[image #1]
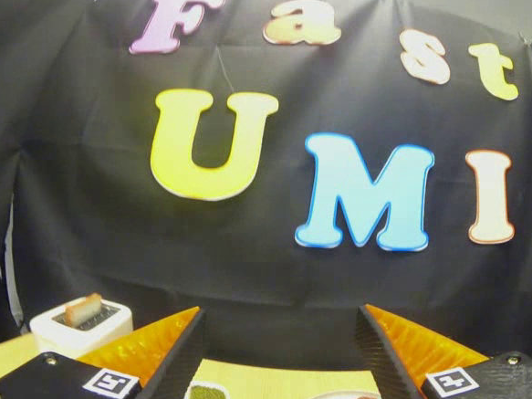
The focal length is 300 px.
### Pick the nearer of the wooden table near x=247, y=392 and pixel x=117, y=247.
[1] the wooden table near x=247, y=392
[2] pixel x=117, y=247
[1] the wooden table near x=247, y=392

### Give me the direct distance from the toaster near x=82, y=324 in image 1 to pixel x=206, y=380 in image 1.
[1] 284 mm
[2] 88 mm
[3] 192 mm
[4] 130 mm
[1] 284 mm

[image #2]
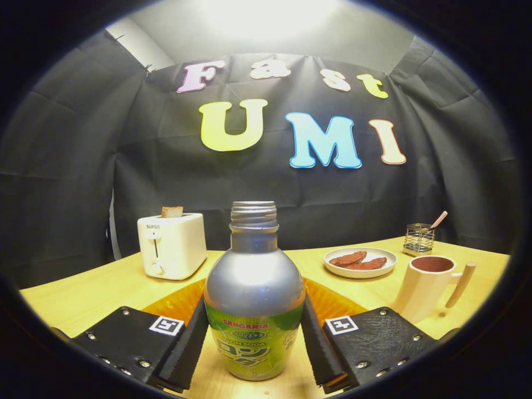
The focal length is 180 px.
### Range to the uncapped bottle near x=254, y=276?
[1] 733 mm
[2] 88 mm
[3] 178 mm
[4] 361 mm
[2] 88 mm

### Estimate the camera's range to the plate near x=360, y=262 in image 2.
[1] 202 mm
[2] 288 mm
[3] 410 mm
[3] 410 mm

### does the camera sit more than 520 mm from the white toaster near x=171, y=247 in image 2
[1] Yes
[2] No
[2] No

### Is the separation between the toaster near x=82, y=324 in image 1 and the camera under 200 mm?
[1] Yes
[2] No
[2] No

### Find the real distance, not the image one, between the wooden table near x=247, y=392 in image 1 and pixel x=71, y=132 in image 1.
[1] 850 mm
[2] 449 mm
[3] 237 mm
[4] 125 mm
[1] 850 mm

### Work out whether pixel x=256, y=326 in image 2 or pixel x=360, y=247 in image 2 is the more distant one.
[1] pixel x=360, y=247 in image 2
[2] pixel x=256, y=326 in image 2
[1] pixel x=360, y=247 in image 2

